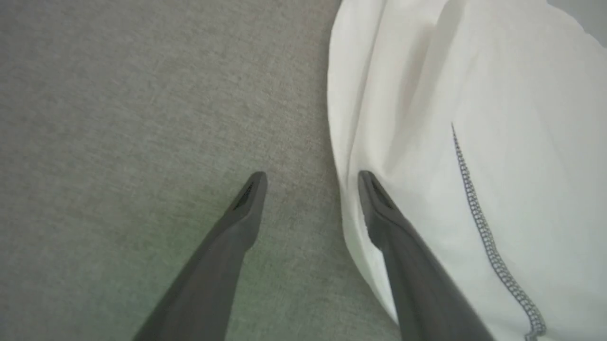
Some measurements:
From where the picture was taken, the surface at (x=536, y=170) is about 15.4 cm away.
From where the picture was taken, the surface at (x=481, y=194) is about 13.7 cm away.
From where the picture was taken, the surface at (x=120, y=81) is about 10.6 cm away.
